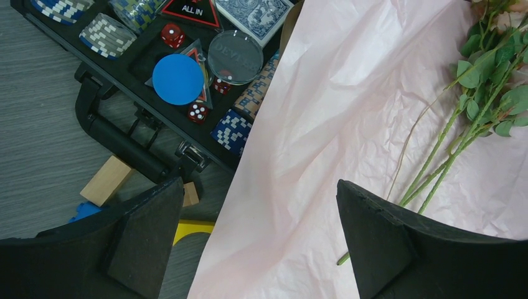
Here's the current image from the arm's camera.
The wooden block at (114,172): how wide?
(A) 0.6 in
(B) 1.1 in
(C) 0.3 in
(B) 1.1 in
